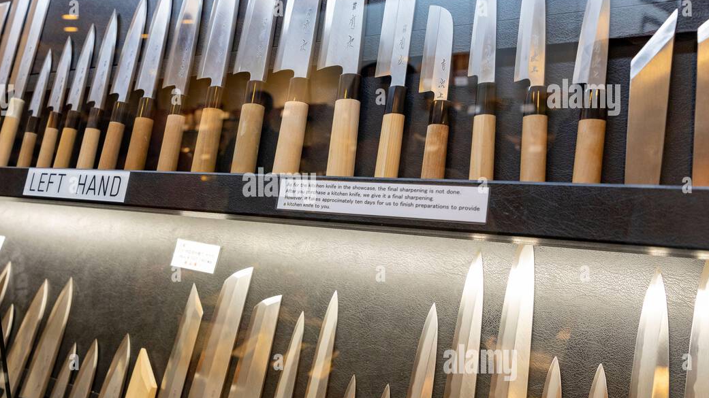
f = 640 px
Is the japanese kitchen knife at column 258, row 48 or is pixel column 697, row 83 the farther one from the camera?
the japanese kitchen knife at column 258, row 48
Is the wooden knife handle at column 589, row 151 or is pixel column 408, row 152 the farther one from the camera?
pixel column 408, row 152
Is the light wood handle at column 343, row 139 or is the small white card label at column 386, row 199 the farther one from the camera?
the light wood handle
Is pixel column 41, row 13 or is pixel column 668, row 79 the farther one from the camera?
pixel column 41, row 13
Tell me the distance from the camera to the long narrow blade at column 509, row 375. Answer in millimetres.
816 millimetres
